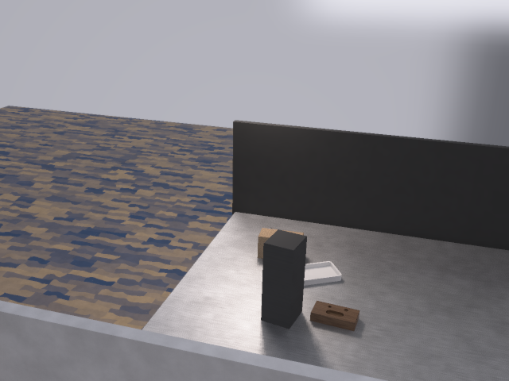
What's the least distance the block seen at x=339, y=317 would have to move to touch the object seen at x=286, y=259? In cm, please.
2.5 cm
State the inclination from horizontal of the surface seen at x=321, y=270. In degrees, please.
2°
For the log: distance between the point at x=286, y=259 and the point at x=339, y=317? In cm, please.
19.0 cm
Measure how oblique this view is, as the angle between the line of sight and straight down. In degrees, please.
68°
